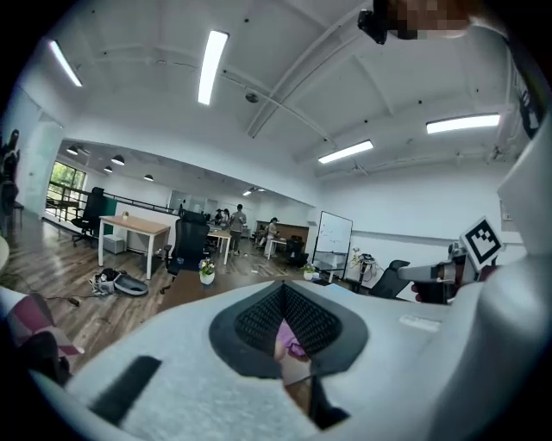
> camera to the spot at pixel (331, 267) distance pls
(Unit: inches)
120.5 in
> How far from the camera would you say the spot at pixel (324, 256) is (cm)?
331.0 cm
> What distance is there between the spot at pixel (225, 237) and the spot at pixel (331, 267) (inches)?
107.4 in
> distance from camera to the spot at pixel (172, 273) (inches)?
48.5 in
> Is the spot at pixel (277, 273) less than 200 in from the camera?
yep
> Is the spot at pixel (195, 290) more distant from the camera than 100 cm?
nope
